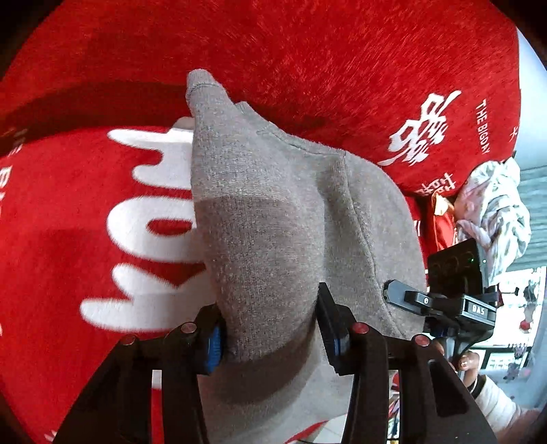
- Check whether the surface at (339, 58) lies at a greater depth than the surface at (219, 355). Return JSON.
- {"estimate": true}
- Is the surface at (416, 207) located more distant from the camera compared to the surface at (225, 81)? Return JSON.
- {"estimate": true}
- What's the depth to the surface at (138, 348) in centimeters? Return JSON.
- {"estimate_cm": 6.5}
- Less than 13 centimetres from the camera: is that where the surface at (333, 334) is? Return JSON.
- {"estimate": true}
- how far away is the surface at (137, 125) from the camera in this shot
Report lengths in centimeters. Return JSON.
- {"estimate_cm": 18.5}
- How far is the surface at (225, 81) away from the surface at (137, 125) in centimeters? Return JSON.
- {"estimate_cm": 12.2}
